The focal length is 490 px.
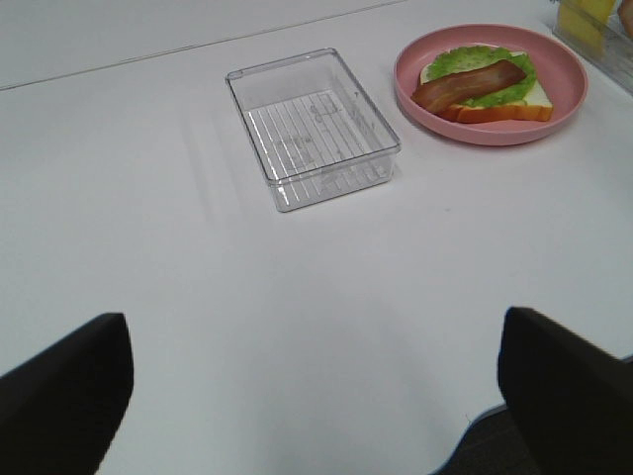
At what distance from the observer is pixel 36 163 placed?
54.0 cm

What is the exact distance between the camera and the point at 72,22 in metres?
0.746

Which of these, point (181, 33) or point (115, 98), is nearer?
point (115, 98)

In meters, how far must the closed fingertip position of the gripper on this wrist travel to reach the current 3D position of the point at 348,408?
0.254

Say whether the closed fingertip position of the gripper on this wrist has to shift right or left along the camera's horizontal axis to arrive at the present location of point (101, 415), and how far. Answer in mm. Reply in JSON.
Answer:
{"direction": "left", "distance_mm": 45}

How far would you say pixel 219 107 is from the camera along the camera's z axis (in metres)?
0.591

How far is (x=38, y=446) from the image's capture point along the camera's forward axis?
8.2 centimetres

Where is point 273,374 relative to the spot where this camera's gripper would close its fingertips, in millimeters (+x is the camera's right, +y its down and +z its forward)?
(-31, 88, 249)

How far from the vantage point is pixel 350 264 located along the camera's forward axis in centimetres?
43.1

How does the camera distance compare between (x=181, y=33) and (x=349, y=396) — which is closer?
(x=349, y=396)

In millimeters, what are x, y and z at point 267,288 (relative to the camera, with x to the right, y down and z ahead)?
(-41, 63, 420)

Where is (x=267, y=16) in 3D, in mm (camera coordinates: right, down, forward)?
(-70, -295, 727)

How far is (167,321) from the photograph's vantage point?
40.4cm

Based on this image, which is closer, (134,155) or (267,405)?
(267,405)

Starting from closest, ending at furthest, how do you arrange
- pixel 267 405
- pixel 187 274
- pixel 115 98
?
pixel 267 405
pixel 187 274
pixel 115 98

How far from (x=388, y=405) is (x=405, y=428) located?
19 mm

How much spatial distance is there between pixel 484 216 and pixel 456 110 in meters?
0.134

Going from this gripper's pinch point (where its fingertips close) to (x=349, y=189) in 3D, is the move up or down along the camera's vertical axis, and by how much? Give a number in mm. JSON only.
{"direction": "up", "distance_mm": 58}

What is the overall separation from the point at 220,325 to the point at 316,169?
160mm

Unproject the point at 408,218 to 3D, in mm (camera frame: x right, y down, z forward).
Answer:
(89, 2, 462)

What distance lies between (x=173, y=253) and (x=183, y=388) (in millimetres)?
129

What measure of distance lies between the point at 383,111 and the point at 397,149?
125mm

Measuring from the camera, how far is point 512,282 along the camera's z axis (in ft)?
1.346

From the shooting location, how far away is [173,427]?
1.144 feet

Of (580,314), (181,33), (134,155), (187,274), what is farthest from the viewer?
(181,33)

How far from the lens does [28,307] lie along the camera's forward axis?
42.1cm

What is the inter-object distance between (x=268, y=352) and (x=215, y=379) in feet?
0.144
